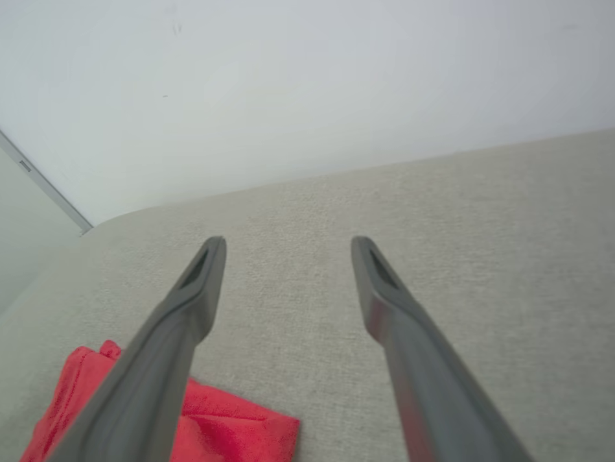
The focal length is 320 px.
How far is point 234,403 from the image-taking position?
0.230 metres

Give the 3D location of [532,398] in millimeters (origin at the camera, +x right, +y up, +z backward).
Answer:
(126, -94, -182)

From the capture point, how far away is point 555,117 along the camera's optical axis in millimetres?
482

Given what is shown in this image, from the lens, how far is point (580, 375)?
0.598 feet

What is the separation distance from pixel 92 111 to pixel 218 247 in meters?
0.820

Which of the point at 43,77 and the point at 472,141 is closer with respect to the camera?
the point at 472,141

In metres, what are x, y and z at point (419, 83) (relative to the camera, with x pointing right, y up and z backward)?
(0.173, 0.228, -0.498)

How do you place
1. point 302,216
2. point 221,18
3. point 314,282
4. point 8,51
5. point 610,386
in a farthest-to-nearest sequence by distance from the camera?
point 8,51 > point 221,18 > point 302,216 > point 314,282 > point 610,386

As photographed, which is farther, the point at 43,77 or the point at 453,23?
the point at 43,77

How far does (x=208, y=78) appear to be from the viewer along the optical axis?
1.891ft

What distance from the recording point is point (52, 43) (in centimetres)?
60.6

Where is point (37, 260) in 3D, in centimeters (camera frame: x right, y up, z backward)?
(-84.1, -9.2, -91.9)

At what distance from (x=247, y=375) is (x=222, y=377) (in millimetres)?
23

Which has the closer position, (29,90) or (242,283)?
(242,283)

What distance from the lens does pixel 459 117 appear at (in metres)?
0.516

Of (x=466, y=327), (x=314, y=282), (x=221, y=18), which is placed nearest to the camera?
(x=466, y=327)

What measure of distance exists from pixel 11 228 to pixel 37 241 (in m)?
0.079

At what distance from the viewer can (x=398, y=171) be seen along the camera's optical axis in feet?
1.352

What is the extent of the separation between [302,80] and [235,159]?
230mm

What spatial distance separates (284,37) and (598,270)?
0.494 meters

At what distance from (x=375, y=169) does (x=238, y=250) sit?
0.220m

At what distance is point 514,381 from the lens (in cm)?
19.1

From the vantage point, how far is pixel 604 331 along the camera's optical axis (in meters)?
0.195
